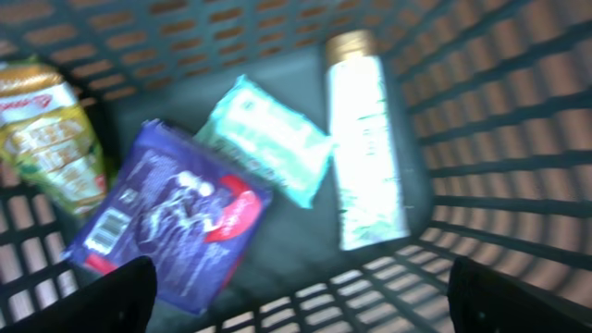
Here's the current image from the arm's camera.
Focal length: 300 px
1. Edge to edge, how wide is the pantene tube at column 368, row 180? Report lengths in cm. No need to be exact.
Approximately 5 cm
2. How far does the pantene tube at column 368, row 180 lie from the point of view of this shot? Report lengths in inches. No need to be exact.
Approximately 11 in
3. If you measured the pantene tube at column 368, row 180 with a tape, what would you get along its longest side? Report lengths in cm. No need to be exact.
Approximately 21 cm
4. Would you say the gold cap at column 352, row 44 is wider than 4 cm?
Nope
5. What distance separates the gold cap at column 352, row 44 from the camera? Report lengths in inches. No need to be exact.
Approximately 11 in
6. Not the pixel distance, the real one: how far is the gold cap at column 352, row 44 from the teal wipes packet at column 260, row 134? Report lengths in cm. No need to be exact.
Approximately 12 cm
